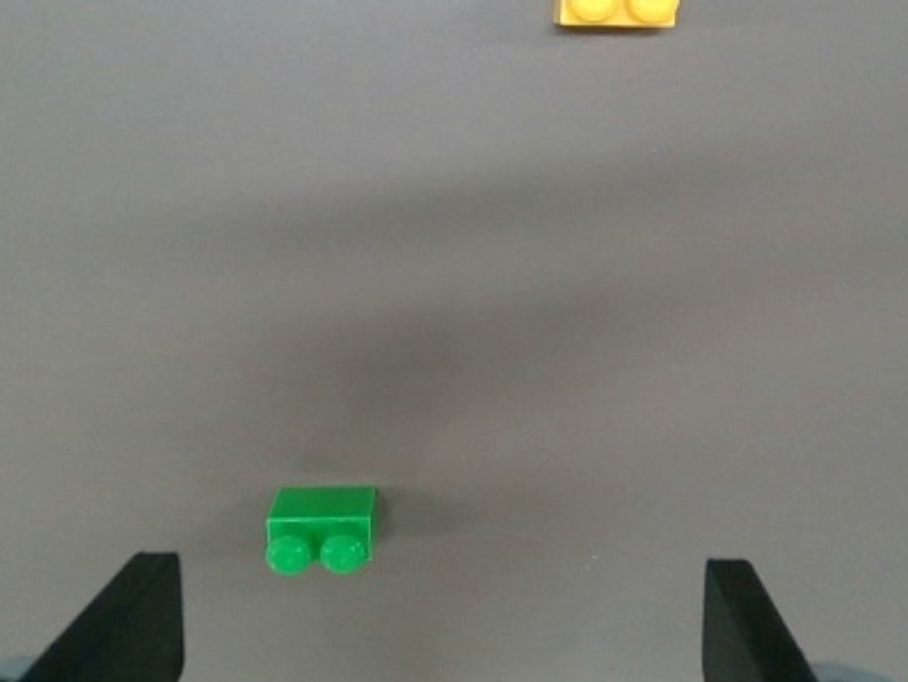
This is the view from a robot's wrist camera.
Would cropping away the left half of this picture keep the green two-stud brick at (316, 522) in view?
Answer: No
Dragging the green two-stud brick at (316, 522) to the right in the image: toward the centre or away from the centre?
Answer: Toward the centre
